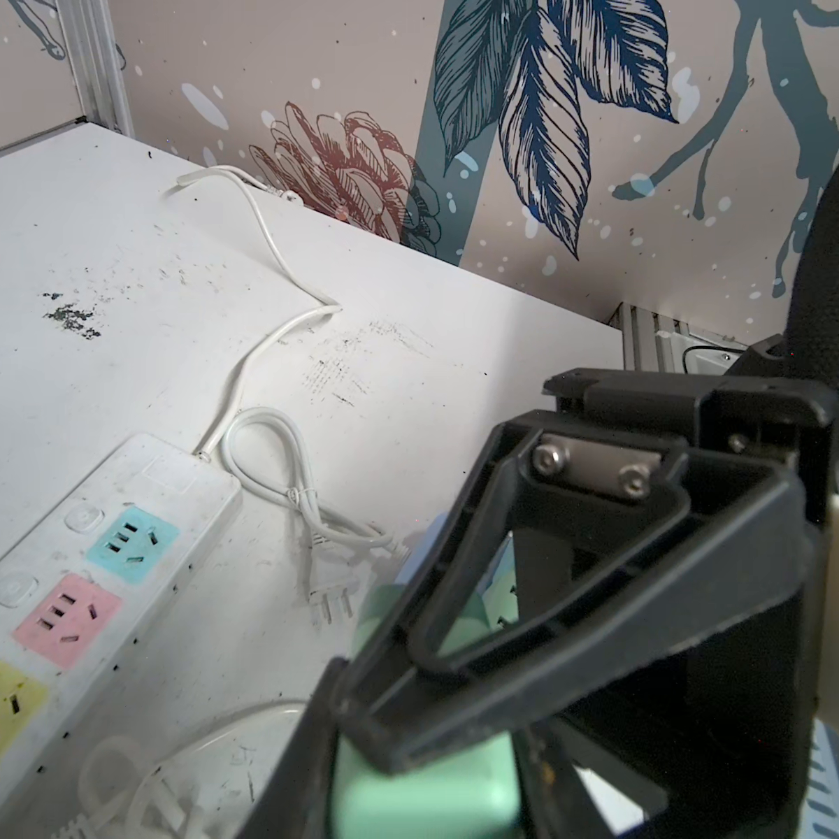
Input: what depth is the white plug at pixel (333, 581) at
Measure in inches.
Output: 11.4 in
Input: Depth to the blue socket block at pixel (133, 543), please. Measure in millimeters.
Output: 261 mm
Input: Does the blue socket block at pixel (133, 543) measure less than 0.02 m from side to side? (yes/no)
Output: no
